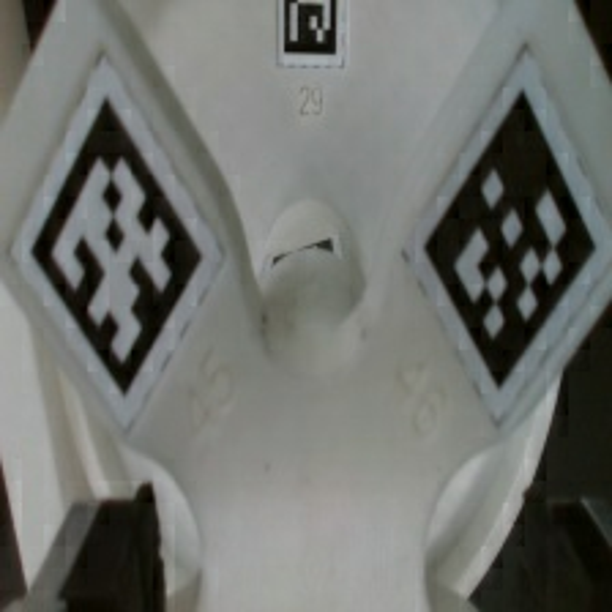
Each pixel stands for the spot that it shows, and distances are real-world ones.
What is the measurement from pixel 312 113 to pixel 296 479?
0.112 metres

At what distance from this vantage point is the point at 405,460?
0.075m

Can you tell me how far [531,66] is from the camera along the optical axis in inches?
2.58

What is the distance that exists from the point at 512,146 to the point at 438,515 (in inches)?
5.89

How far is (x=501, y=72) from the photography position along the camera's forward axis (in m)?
0.066

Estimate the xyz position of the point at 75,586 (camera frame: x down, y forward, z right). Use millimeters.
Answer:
(24, 63, -34)

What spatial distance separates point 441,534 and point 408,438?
5.47 inches

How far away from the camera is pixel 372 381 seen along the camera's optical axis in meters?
0.073

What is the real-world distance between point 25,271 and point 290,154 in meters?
0.114

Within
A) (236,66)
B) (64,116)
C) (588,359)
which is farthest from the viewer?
(588,359)

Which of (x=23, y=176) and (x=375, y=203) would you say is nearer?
(x=23, y=176)

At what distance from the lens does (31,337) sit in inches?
6.25

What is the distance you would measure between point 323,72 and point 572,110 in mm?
113

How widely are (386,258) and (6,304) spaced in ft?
0.487

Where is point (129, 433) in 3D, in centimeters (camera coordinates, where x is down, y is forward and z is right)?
(1.3, 7.4, -3.1)

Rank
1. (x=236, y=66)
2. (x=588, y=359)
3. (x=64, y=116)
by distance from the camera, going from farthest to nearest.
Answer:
1. (x=588, y=359)
2. (x=236, y=66)
3. (x=64, y=116)

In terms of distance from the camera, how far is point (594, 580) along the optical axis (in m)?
0.073

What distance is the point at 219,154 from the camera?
0.172 m

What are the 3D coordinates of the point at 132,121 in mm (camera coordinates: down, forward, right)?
(-16, 67, -27)

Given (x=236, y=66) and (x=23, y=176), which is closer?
(x=23, y=176)

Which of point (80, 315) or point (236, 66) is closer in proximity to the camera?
point (80, 315)

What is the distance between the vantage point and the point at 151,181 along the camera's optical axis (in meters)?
0.068

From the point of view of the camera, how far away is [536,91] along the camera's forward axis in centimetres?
6.6
